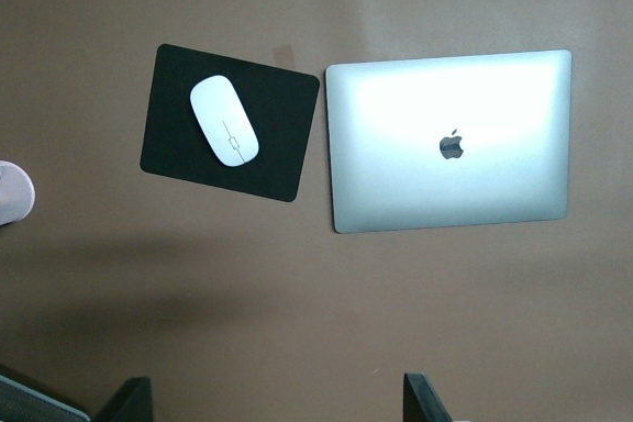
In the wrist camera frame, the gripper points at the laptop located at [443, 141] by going up.
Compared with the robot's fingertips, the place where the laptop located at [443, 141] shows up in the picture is higher.
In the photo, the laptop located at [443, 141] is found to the right of the gripper.
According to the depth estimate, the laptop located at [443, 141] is 0.536 m from the camera.
